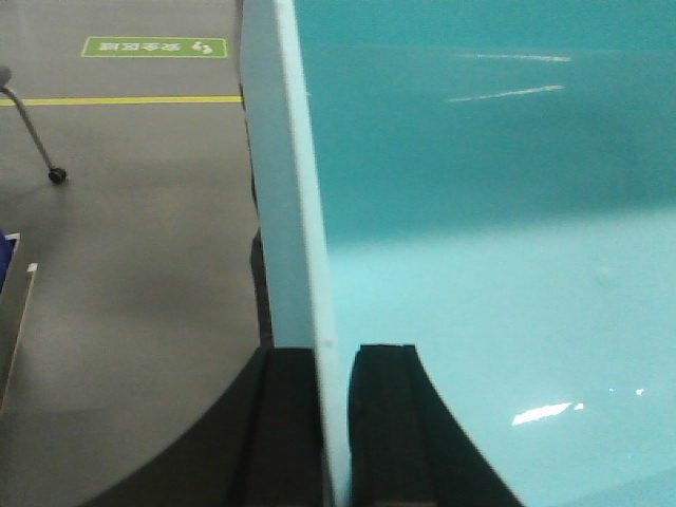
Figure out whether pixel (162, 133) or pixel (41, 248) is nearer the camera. pixel (41, 248)
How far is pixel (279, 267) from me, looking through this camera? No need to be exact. ~18 cm
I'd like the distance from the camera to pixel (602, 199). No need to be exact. ~26 cm
